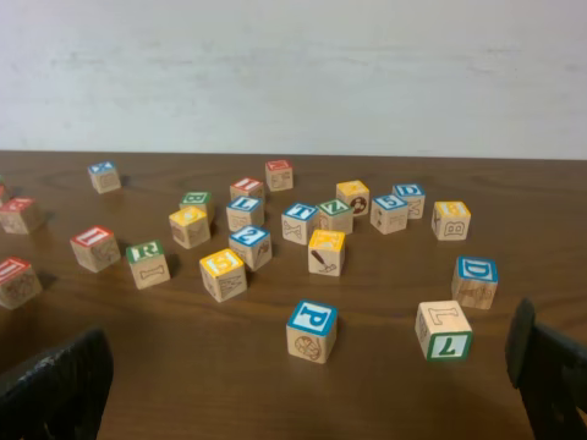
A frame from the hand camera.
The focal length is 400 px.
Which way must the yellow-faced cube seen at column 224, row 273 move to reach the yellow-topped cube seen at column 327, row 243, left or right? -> right
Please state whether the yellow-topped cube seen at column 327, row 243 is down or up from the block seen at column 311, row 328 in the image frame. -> up
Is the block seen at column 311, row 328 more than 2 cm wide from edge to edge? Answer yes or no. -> yes
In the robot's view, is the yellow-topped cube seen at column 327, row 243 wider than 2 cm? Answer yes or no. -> yes
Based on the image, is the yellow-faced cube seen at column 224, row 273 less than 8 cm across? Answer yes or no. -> yes
